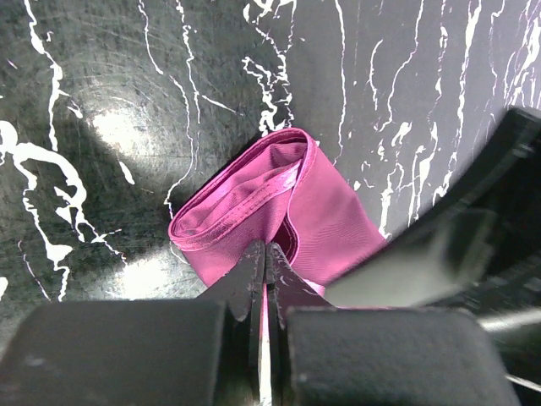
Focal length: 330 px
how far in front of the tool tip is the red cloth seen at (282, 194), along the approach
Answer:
around 0.014 m
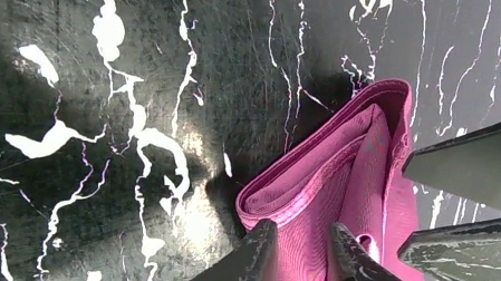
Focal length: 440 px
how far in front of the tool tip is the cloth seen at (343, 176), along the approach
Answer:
around 0.035 m
